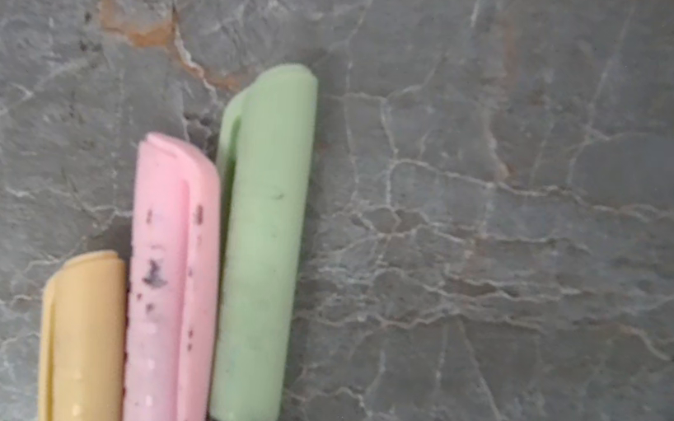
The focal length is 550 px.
Prompt: Camera-to-pixel (530, 139) range, in millimetres?
Response: About 109 mm.

Prompt: 50 mm — is the green cap seen at (264, 247) closer than that to the camera? True or false?
Response: False.

Prompt: Give the depth of the orange cap seen at (81, 418) relative to the camera. (Unit: millimetres)
Response: About 91 mm.

Prompt: What distance is the pink cap seen at (170, 306) from the camera at, in millimetres?
Response: About 91 mm.

Prompt: Work out how far pixel (402, 120) is from the camera's viewpoint. (Unit: millimetres)
Response: About 108 mm.

